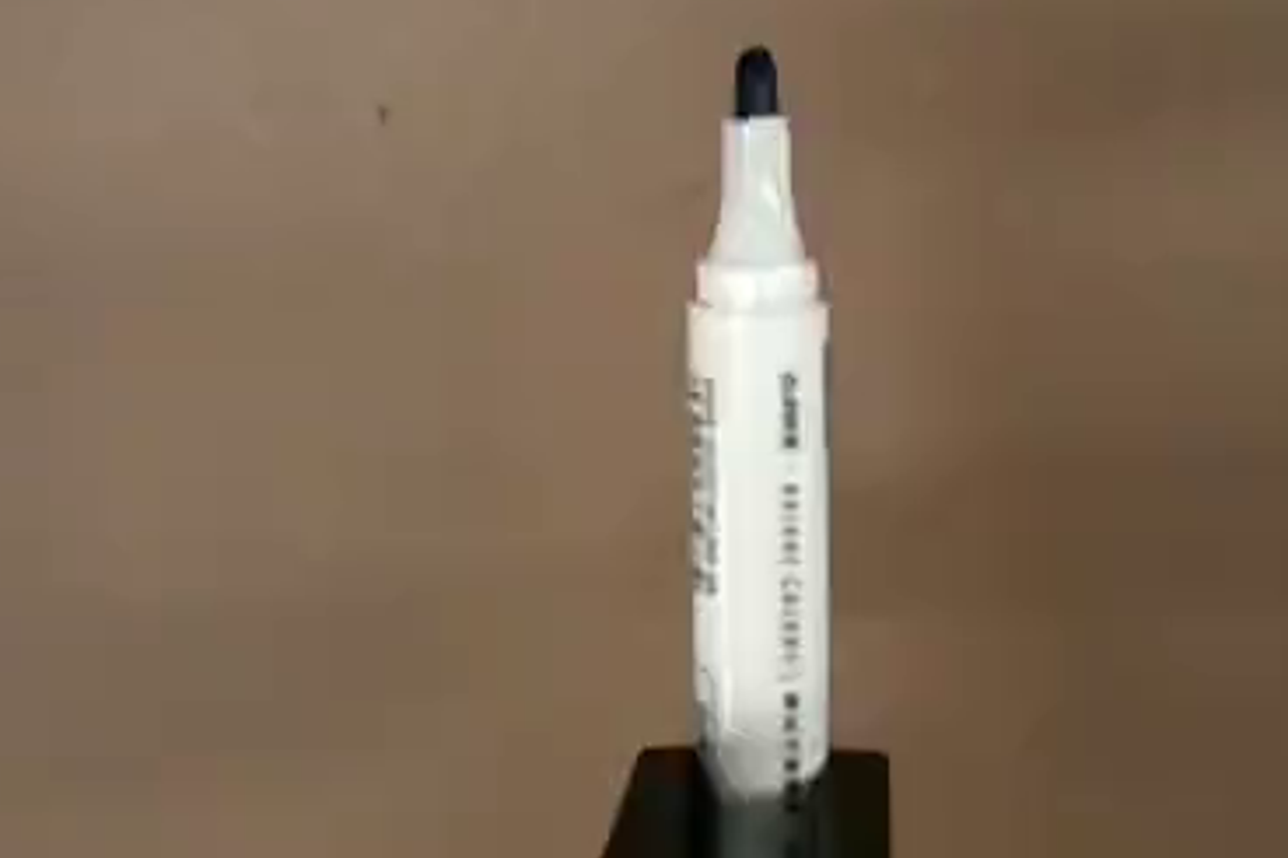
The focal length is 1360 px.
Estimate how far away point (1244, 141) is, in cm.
23.8
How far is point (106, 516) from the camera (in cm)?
25.4
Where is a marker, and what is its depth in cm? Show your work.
Location: (757, 313)
Endpoints: (695, 627), (828, 626)
Size in the image = sqrt((828 - 695)^2 + (627 - 626)^2) = 133 px
True size: about 1.4 cm
Depth = focal length * true size / size in the image = 1360 * 1.4 / 133 = 14.3 cm
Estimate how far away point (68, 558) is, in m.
0.256
